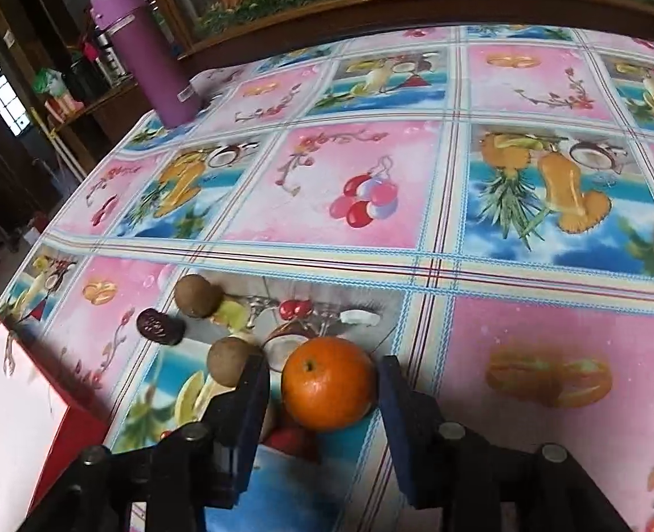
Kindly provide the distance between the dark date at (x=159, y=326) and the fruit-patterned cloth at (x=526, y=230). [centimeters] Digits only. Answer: 19.1
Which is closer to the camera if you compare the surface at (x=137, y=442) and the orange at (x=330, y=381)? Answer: orange at (x=330, y=381)
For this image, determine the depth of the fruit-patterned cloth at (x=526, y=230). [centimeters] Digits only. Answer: 15.2
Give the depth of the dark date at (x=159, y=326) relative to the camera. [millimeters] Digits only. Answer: 165
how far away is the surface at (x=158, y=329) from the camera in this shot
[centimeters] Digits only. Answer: 16.5
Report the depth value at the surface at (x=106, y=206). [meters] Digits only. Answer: 0.329
